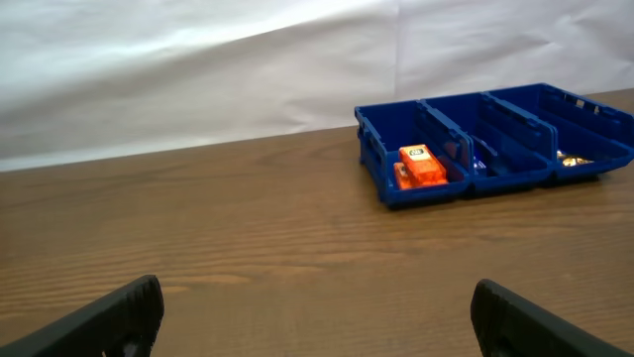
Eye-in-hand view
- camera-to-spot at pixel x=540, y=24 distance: 55.6 centimetres
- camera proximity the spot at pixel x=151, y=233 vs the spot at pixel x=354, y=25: The spot at pixel x=151, y=233
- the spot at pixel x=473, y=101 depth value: 47.7 centimetres
